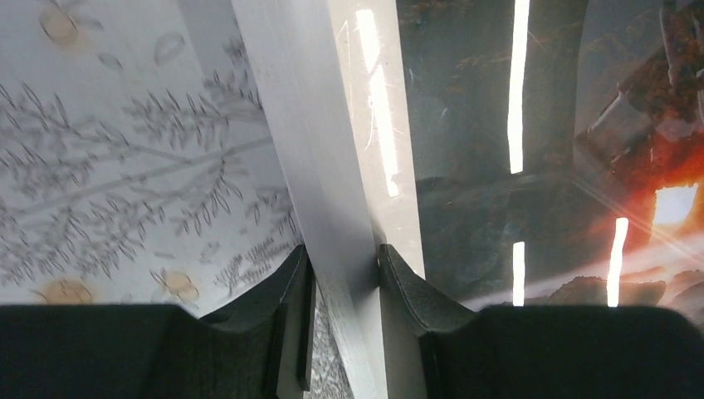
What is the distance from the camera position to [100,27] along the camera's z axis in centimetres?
10.5

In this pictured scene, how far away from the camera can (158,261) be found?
14.5cm

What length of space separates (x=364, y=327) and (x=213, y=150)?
105 mm

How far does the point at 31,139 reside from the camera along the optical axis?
116 mm

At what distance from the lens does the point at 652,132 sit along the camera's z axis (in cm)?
14.6

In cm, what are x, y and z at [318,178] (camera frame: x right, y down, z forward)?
(-1.3, -0.9, 13.5)

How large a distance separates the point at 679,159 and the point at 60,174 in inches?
9.76

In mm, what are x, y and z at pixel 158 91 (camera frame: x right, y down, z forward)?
(-64, -36, 115)

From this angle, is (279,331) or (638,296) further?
(638,296)

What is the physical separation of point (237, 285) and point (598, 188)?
6.51 inches

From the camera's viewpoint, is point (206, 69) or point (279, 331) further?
point (206, 69)

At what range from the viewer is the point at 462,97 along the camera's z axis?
12.9 cm

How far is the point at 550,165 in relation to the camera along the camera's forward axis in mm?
147

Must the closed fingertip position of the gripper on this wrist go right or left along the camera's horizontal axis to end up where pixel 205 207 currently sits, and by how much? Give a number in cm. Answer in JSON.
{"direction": "left", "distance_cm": 5.5}

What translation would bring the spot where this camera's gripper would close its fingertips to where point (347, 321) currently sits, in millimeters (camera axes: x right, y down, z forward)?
(-1, 36, 17)

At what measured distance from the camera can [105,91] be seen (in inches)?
4.44

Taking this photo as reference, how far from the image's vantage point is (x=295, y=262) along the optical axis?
0.380ft

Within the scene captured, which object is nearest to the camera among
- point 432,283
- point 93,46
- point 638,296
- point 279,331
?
point 279,331

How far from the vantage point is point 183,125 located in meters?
0.122

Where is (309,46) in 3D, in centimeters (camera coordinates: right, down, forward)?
(-1.4, -5.0, 11.3)

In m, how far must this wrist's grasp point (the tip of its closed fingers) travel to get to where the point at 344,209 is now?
0.018

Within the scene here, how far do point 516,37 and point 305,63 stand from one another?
0.238ft

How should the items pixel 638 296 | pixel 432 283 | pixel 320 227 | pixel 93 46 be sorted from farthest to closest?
pixel 638 296
pixel 432 283
pixel 320 227
pixel 93 46

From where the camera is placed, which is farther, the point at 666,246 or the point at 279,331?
the point at 666,246

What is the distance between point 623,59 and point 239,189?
15.1cm

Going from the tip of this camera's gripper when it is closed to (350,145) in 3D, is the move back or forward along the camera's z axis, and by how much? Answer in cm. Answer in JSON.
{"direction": "back", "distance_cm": 1.9}

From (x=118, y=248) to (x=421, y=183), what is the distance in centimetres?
12.3
